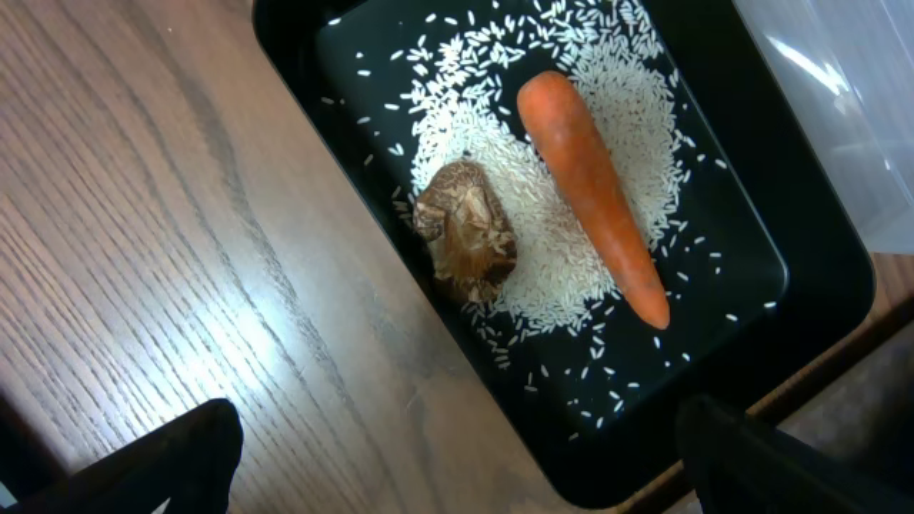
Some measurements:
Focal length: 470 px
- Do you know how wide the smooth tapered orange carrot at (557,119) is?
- About 0.024 meters.
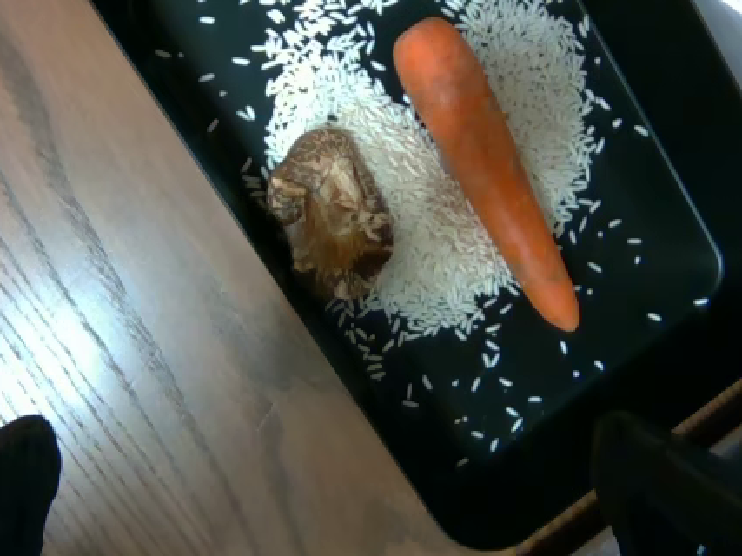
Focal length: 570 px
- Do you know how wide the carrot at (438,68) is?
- About 0.024 meters.
